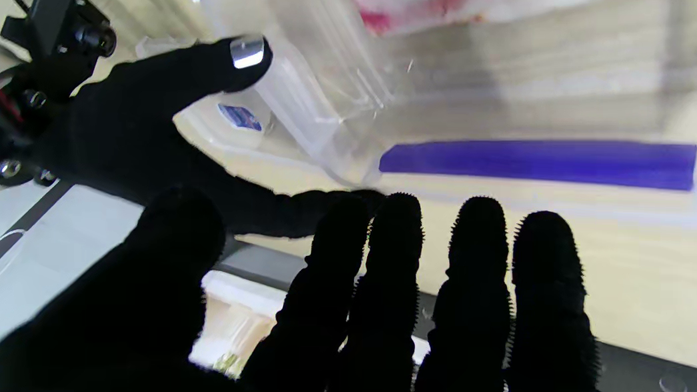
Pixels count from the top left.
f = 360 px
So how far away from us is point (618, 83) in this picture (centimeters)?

17

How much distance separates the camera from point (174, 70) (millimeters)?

150

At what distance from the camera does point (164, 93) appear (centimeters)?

15

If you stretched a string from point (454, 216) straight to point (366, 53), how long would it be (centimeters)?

15

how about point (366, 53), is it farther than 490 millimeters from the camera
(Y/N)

N.

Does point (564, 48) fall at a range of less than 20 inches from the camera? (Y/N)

Y.

